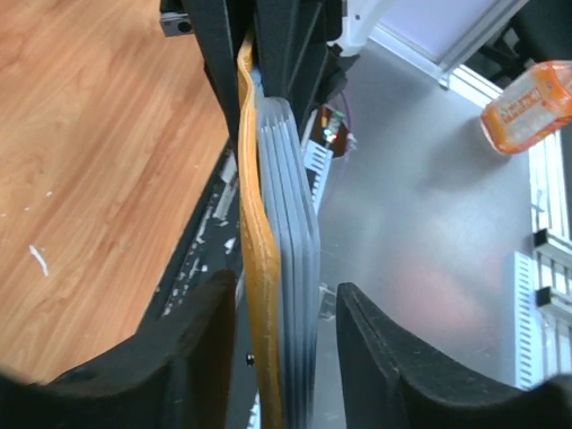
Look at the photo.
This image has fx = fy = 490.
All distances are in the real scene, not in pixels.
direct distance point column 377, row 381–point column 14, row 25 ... 62.8cm
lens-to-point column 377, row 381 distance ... 7.7cm
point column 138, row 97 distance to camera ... 58.6cm
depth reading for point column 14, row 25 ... 55.6cm
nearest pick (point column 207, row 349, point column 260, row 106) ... point column 207, row 349
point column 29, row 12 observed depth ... 57.4cm
